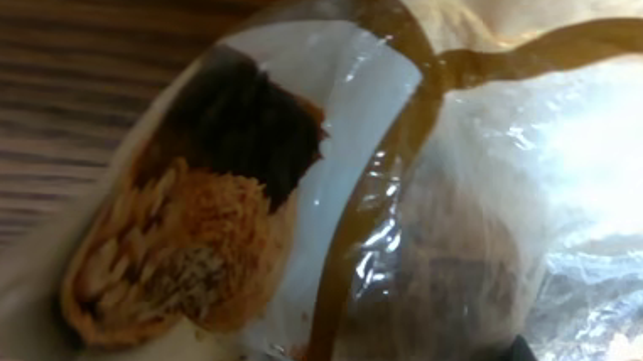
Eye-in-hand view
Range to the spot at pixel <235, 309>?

7.6 centimeters

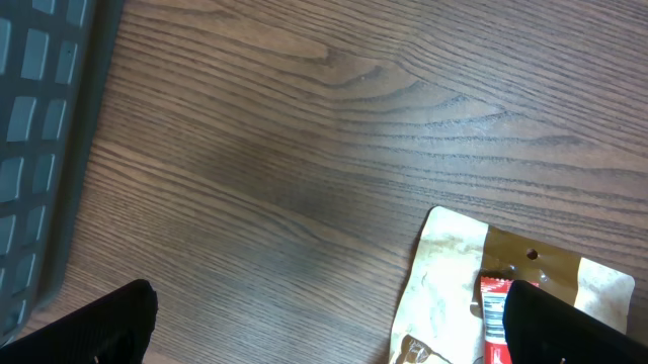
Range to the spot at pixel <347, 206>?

25.0 centimeters

